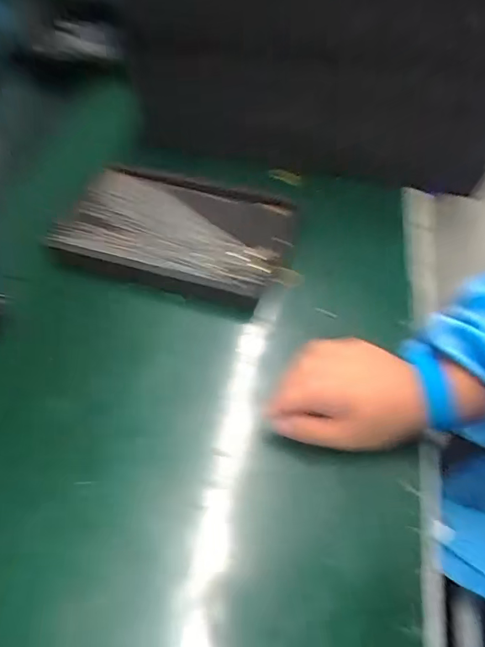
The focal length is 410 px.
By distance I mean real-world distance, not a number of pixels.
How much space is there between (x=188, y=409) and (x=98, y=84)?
61.2 centimetres

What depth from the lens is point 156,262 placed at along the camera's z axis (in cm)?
42.1

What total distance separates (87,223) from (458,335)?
0.376 metres

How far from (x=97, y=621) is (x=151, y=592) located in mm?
72

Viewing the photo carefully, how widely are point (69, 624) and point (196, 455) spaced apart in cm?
26.0

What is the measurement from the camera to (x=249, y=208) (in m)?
0.488

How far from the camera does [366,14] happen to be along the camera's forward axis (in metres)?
0.437

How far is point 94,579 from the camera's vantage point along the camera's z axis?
445 mm

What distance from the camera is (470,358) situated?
0.978 feet

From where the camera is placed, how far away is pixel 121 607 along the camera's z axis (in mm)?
436

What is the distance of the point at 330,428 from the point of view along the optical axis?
0.980 feet

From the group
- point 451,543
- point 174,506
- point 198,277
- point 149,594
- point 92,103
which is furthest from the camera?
point 92,103

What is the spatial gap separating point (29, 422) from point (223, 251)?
0.299 m

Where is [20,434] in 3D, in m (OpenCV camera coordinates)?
(-0.267, 0.133, 0.446)

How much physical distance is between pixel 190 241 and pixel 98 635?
0.461 metres

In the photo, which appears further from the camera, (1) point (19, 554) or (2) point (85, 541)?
(2) point (85, 541)

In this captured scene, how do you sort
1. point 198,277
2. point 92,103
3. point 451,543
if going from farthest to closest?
point 92,103 → point 198,277 → point 451,543

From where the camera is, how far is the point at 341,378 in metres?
0.306

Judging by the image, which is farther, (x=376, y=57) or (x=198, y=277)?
(x=376, y=57)

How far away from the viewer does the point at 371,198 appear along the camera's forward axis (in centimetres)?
53.9

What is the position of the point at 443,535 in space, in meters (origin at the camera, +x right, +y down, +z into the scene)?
(0.149, 0.162, 0.299)

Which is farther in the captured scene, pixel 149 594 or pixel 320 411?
pixel 149 594

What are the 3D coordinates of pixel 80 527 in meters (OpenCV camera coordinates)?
(-0.211, 0.264, 0.467)
